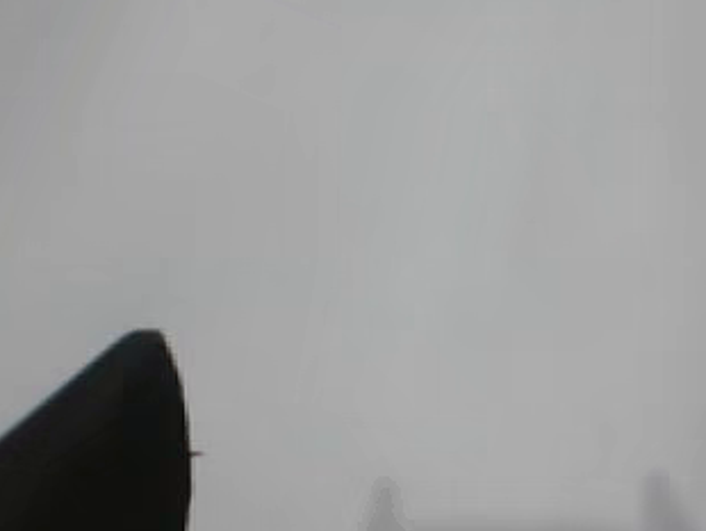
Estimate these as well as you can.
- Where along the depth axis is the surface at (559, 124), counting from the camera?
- Depth: 342 mm.
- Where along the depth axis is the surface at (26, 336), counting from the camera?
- Depth: 332 mm.
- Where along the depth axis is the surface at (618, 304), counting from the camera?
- Depth: 303 mm.
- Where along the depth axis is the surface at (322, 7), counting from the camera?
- Depth: 387 mm.
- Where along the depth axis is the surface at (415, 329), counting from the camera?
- Depth: 311 mm.
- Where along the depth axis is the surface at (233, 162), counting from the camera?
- Depth: 355 mm.
